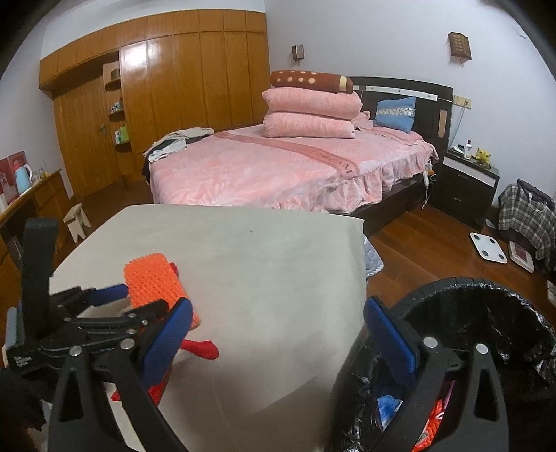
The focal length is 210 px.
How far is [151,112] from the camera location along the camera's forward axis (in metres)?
2.152

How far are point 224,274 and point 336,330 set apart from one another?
153mm

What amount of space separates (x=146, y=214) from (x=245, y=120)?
125.82 inches

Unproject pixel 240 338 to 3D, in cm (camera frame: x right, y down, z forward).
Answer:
(-3.7, 10.0, 19.2)

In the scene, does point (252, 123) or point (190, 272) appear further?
point (252, 123)

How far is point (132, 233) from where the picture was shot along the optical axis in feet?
1.204

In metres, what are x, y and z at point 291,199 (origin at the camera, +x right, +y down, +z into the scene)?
(0.042, -0.125, 0.689)

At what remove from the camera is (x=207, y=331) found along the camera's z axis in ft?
0.648

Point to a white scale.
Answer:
(488, 247)

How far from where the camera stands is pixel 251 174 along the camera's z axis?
0.719m

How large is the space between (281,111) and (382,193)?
804 millimetres

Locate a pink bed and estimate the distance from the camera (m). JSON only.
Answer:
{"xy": [278, 167], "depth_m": 0.770}

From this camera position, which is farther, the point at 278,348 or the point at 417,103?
the point at 417,103

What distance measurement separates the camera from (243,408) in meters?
0.133

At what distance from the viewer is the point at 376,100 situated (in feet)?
5.440

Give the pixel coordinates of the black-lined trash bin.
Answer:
(487, 296)

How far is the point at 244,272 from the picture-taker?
10.53 inches

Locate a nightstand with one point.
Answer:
(469, 184)

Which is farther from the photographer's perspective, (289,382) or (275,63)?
(275,63)

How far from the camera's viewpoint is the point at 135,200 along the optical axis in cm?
194.7

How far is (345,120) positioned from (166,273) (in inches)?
53.05

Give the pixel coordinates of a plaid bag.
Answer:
(528, 212)
